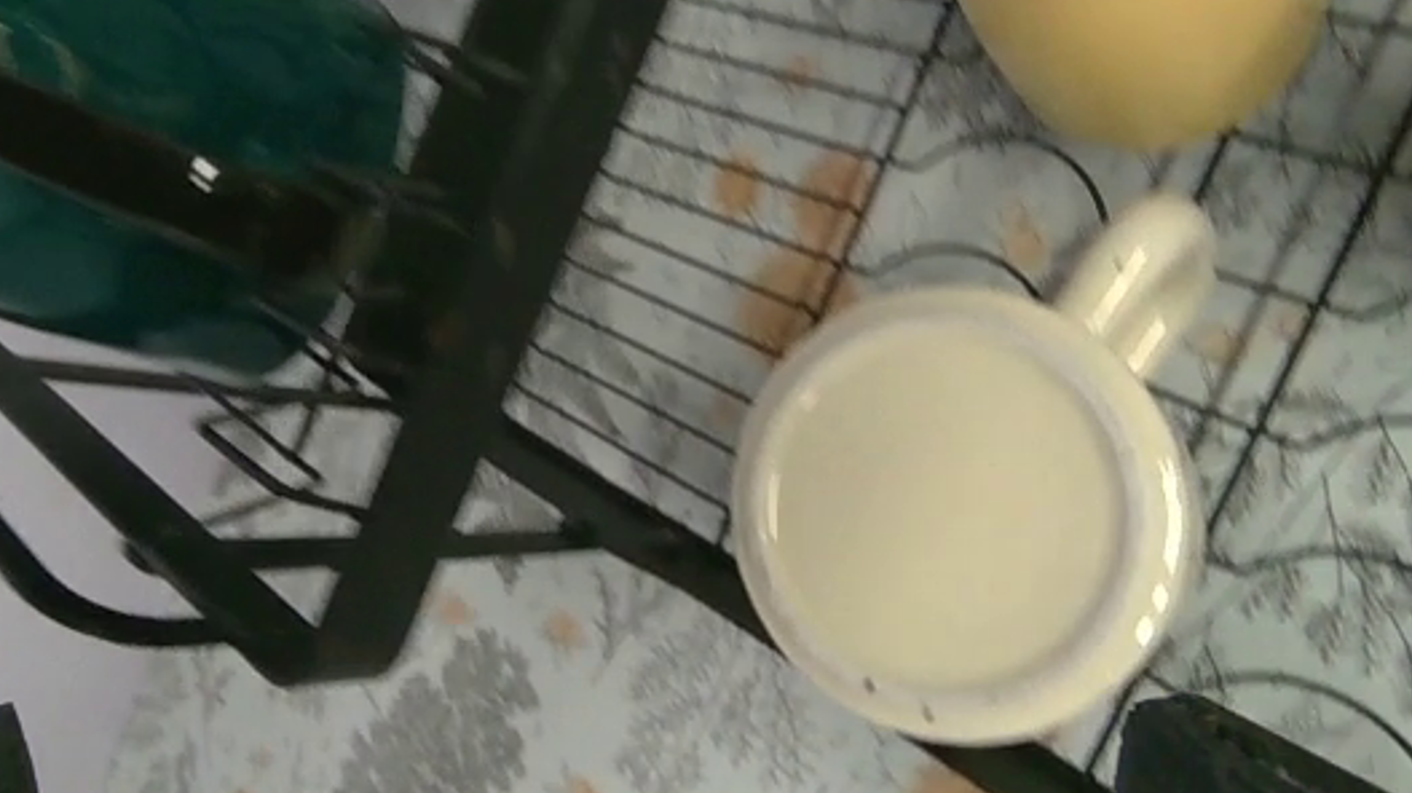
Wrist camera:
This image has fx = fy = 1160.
Q: Want the dark green cup at (100,92) farther from the image centre? Push it from which side, right or left?
A. left B. right
A: B.
Q: From the camera's viewpoint, would 'go right of the cream cup at (971,510)' be a good hint for finding the dark green cup at (100,92)?
A. yes B. no
A: B.
